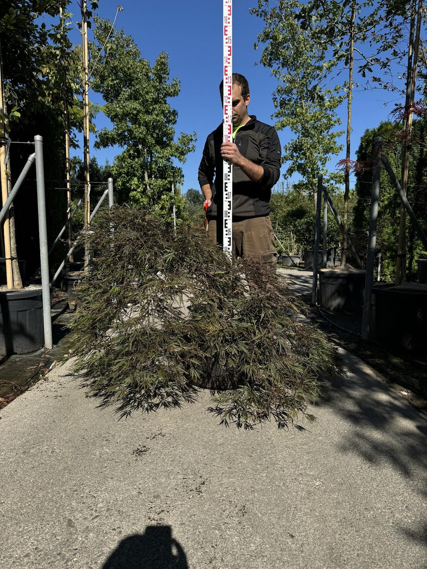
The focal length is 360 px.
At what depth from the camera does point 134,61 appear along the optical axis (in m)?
19.4

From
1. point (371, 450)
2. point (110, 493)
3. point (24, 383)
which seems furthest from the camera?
point (24, 383)

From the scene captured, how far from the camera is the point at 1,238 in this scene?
21.0 ft

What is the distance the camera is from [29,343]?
3.82 m

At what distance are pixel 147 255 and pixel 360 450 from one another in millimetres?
1737

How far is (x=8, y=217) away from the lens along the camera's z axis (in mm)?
4012

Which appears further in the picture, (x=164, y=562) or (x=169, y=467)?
(x=169, y=467)

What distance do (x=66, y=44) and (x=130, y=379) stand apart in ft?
17.6

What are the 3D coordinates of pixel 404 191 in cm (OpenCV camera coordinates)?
(239, -117, 447)

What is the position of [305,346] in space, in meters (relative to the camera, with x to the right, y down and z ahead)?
(0.64, 0.44, 2.50)

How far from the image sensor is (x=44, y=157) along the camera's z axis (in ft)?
28.4

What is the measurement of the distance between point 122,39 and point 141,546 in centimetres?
2503

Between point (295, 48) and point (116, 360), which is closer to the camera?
point (116, 360)

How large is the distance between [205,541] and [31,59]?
603 centimetres

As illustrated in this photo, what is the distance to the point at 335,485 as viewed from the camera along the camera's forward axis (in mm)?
1734

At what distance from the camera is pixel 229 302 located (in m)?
2.33

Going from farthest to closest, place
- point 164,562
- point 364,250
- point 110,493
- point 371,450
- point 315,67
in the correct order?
1. point 315,67
2. point 364,250
3. point 371,450
4. point 110,493
5. point 164,562

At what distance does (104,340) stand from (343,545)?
68.1 inches

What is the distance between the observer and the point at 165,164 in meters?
20.1

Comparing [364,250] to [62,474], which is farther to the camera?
[364,250]

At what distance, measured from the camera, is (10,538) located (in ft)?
4.63

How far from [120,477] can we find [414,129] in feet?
28.5

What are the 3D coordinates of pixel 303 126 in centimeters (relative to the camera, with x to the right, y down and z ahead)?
(386, -678, 1532)
